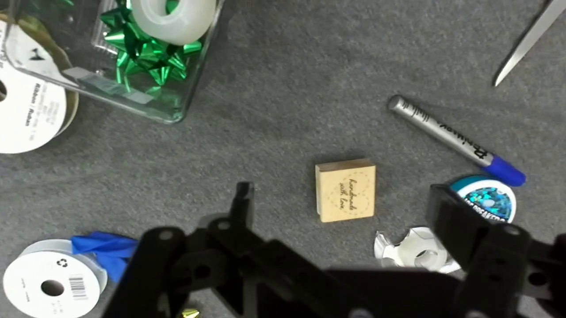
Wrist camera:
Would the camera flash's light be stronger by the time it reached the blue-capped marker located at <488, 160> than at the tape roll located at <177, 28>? no
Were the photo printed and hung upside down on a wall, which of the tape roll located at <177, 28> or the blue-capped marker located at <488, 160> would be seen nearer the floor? the tape roll
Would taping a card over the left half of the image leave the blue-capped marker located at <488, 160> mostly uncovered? yes
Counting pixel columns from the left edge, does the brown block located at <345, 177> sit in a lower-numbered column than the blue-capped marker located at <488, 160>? yes
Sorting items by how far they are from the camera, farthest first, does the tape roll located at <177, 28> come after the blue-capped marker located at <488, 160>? yes
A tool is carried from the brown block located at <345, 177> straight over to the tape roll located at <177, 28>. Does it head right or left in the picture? left
